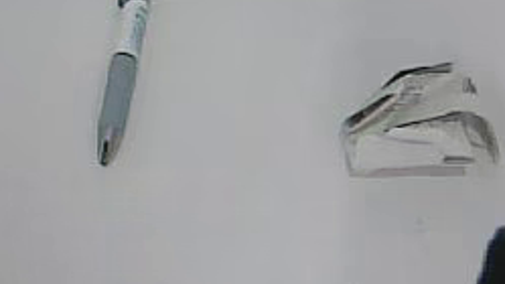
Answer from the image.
(1) Is the waste paper seen at (422, 126) too wide to be grasped by fingers that can open only to 130 millimeters? Format: JSON
Solution: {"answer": false}
(2) To sit in the horizontal centre of the image, should the waste paper seen at (422, 126) move right or left? Format: JSON
Solution: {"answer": "left"}
